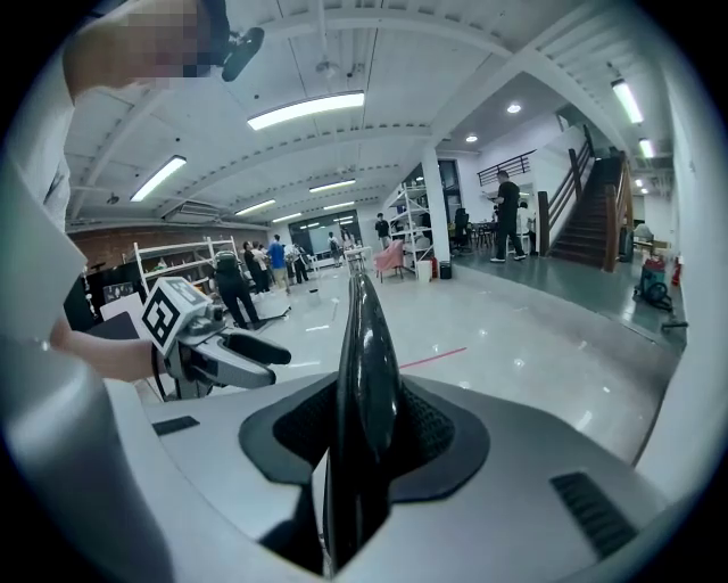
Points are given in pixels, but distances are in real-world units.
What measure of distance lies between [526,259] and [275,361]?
159.32 inches

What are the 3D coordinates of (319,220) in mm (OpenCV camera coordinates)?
(-1591, -2240, 5243)

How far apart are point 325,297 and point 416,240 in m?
2.325

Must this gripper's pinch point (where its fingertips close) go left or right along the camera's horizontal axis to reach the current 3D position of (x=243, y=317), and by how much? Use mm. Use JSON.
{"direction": "left", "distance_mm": 2168}

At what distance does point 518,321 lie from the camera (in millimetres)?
1486

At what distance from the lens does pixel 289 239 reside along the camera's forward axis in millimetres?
5254

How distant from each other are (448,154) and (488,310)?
5687 millimetres

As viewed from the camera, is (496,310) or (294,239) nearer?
(496,310)

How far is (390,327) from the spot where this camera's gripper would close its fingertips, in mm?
1921

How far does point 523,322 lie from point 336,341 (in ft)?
6.802

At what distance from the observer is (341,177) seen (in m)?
4.162

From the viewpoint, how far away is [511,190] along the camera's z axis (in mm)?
2243

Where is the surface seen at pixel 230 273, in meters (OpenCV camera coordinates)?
(-2.021, -0.227, 2.122)

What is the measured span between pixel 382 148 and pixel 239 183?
334.0 centimetres

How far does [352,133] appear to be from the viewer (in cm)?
230.2

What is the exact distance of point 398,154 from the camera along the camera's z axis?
3483mm

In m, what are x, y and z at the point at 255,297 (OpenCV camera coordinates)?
(-2.000, 0.150, 2.730)

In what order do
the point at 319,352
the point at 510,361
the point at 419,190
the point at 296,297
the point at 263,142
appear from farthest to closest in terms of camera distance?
1. the point at 296,297
2. the point at 419,190
3. the point at 263,142
4. the point at 319,352
5. the point at 510,361

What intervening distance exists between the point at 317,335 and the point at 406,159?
14.847 ft

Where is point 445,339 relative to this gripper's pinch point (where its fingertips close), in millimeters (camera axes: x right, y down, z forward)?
(755, 437, 1442)

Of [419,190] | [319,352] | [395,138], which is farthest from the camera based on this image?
[419,190]

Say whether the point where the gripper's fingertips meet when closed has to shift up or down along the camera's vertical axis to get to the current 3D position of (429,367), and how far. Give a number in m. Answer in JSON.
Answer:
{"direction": "down", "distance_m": 0.572}

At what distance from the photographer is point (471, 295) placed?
7.736ft

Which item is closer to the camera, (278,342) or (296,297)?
(278,342)

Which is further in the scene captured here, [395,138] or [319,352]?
[395,138]

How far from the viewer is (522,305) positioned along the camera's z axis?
1.682 meters

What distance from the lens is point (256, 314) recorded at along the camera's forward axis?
2590 millimetres
